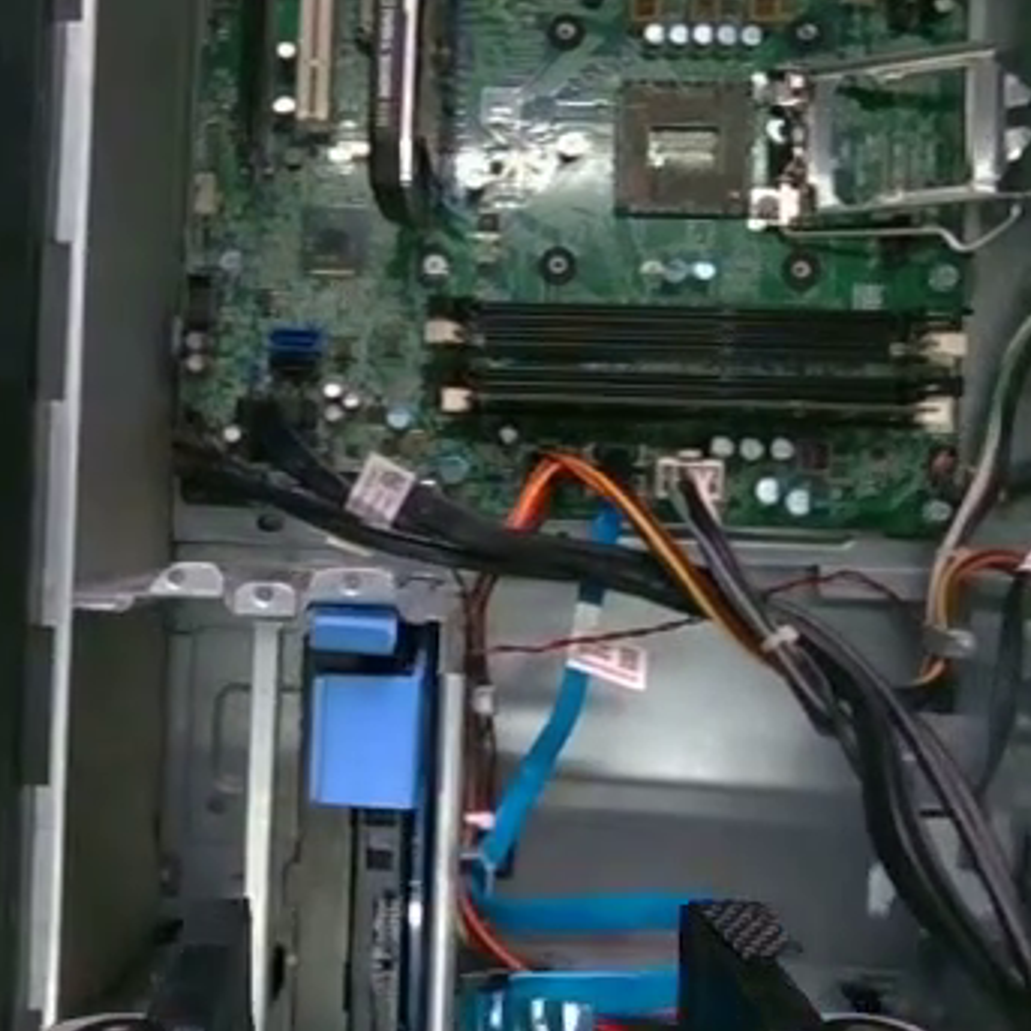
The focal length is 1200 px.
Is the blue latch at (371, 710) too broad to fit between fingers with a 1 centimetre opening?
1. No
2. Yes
2
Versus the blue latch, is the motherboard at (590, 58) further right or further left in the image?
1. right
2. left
1
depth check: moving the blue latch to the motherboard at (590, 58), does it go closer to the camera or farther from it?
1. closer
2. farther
2
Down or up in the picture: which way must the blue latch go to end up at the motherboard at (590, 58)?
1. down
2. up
2
